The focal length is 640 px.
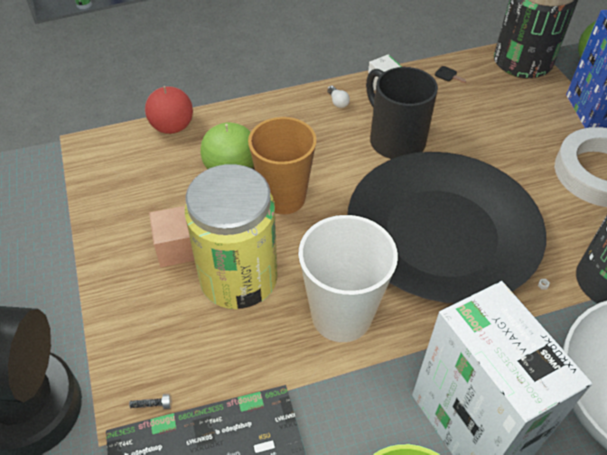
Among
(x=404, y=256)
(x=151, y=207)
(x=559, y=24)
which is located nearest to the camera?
(x=404, y=256)

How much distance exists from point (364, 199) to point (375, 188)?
0.023 meters

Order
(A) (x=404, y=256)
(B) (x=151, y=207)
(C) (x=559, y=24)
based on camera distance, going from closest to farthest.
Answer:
1. (A) (x=404, y=256)
2. (B) (x=151, y=207)
3. (C) (x=559, y=24)

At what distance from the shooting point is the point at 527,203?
0.729 meters

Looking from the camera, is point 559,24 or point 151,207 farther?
point 559,24

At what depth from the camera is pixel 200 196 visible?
0.579 meters

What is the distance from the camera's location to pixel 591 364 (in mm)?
618

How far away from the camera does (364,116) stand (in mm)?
854

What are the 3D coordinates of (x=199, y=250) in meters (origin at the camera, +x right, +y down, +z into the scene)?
(-0.098, 0.022, 0.598)

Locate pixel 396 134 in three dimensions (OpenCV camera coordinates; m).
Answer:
(0.113, -0.112, 0.770)

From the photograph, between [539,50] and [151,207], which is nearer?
[151,207]

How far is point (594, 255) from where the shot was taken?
2.129ft

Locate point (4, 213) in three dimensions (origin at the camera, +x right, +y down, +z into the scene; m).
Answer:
(-0.354, -0.017, 0.745)

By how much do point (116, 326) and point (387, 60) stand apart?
0.501 metres

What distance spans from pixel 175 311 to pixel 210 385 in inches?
3.65

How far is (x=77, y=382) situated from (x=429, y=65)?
0.639 m

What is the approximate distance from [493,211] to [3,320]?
0.527 metres

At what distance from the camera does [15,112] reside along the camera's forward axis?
206.2cm

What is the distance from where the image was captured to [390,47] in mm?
2285

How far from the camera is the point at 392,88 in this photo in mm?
798

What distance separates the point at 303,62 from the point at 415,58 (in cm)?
39.4

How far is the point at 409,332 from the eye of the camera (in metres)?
0.649
